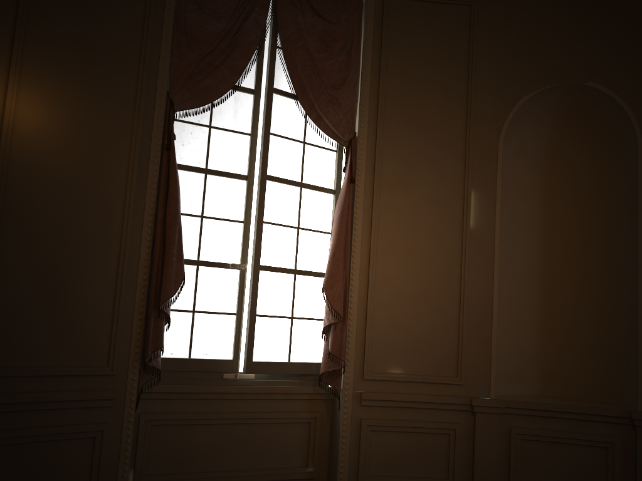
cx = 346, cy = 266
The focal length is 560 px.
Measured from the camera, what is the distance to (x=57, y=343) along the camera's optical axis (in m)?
2.95

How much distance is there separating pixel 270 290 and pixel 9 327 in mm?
1532

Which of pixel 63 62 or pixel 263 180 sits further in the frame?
pixel 263 180

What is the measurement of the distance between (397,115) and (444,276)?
1204 mm

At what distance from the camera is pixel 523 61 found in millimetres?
4058

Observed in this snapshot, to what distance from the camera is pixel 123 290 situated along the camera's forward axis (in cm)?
317

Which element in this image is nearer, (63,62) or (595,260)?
(63,62)

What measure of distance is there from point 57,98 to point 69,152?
0.29 metres

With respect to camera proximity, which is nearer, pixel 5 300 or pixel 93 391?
pixel 5 300

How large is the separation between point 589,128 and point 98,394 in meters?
3.83

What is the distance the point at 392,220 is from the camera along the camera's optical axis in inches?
154

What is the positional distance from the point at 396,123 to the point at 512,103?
86 cm

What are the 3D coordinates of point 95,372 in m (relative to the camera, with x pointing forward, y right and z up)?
(3.05, -1.38, -0.59)

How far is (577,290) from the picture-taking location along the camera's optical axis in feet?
13.8

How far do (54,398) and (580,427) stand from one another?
3199 mm

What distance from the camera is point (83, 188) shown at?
3.08 m

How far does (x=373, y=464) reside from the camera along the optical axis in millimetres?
3728

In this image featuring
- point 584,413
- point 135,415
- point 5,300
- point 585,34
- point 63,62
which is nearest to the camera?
point 5,300

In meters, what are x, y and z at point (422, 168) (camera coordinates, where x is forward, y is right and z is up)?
(3.98, 0.55, 0.70)

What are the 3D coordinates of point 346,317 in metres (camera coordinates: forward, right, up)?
(3.71, 0.00, -0.34)

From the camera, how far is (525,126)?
426cm

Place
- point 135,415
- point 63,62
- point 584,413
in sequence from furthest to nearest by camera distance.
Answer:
point 584,413 > point 135,415 > point 63,62

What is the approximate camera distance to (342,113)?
3927 mm
